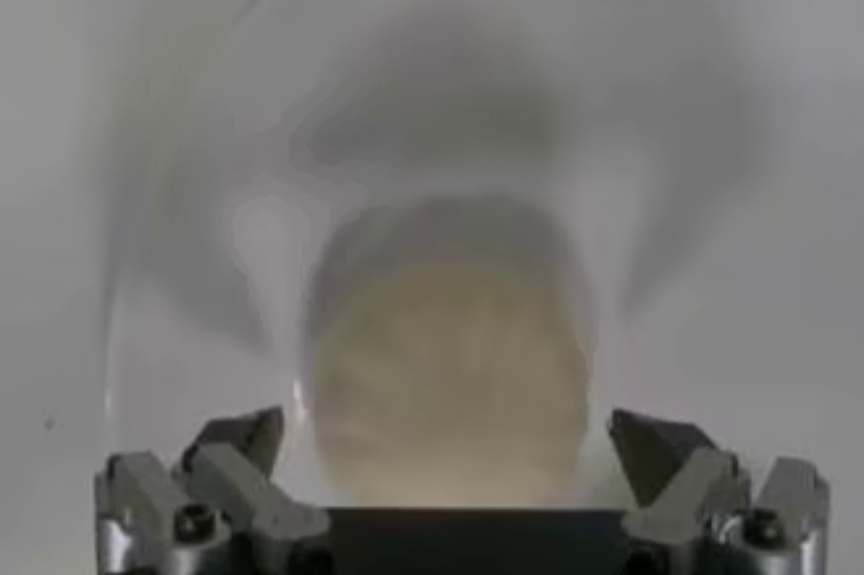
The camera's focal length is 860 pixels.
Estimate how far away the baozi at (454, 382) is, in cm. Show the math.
Actual span ≈ 8.4 cm
Edges: (313, 382), (586, 382)
Apparent span = 586 - 313 = 273 px
Depth = focal length * actual span / apparent span = 860 * 8.4 / 273 = 26.5 cm
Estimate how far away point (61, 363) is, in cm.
25.6
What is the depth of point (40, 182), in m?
0.25
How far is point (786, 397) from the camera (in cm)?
26.5
